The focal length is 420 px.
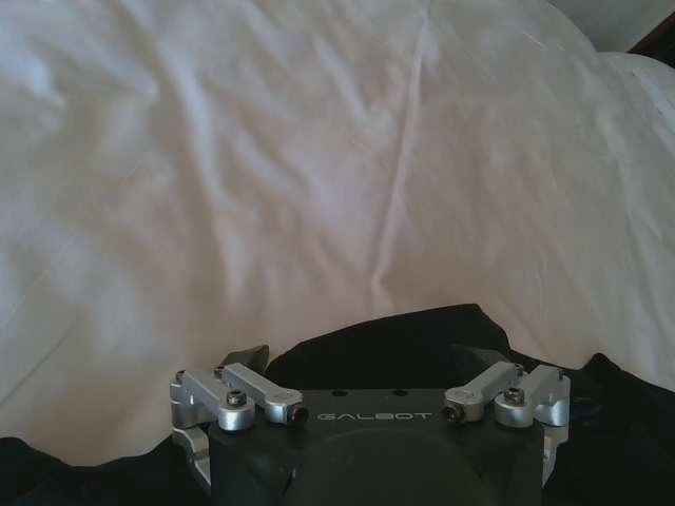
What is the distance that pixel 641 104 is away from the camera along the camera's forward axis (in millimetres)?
1076

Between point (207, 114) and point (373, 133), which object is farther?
point (373, 133)

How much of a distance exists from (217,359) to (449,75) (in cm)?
44.8

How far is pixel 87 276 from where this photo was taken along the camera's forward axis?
7.47 inches

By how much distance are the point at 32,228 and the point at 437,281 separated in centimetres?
24.6

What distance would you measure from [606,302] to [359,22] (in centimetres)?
41.0

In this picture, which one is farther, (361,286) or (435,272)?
(435,272)

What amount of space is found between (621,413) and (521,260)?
0.144m

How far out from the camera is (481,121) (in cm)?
48.6

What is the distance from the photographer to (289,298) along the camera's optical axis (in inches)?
9.39

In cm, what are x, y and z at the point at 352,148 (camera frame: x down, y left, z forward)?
(-8.9, -1.1, 33.3)

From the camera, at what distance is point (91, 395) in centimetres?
17.0

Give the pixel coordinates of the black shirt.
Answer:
(423, 338)

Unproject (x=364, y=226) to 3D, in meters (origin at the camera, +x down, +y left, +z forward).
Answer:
(-0.023, -0.018, 0.297)

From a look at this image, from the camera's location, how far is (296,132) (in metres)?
0.318

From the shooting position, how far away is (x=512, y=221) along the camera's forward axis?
40.8 cm

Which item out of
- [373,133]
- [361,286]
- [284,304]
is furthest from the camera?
[373,133]

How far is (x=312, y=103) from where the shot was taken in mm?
343
